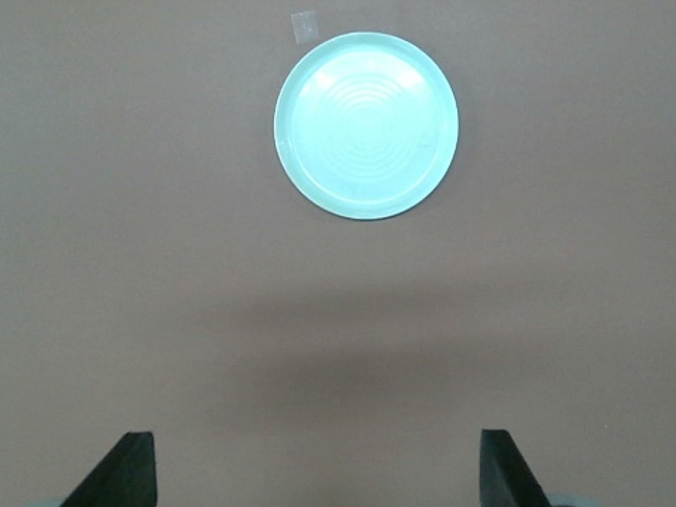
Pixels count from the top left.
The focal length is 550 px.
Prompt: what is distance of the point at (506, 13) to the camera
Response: That's 53.4 centimeters.

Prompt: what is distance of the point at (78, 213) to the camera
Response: That's 59.2 centimeters.

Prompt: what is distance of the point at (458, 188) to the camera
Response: That's 56.8 centimeters.

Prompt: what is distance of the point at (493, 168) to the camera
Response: That's 56.3 centimeters.

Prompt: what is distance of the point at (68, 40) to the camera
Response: That's 55.9 centimeters.

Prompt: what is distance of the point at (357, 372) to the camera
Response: That's 61.0 centimeters.

